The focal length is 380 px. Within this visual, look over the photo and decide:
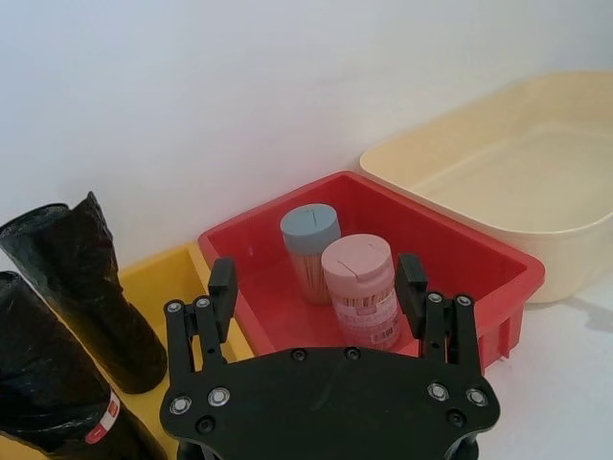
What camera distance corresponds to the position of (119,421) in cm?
21.2

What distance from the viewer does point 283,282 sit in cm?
39.8

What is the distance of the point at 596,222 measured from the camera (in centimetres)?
24.9

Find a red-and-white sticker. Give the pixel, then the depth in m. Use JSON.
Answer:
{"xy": [105, 418], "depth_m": 0.204}

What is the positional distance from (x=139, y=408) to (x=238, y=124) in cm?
26.8

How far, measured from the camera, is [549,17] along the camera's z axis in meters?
0.503

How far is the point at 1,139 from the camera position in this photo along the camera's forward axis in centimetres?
29.4

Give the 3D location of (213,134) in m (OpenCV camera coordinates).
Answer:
(-0.091, -0.096, 0.364)

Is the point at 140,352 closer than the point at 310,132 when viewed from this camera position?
Yes

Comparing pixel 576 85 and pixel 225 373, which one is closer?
pixel 225 373

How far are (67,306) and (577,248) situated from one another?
1.154 ft

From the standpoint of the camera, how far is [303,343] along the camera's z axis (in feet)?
1.057

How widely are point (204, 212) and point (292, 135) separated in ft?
0.401

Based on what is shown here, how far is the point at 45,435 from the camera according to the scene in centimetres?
18.2

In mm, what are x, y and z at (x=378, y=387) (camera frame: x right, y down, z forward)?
(19, 41, 101)

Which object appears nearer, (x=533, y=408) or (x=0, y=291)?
(x=0, y=291)

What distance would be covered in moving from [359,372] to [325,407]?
0.015 meters

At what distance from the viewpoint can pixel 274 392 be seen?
100 mm
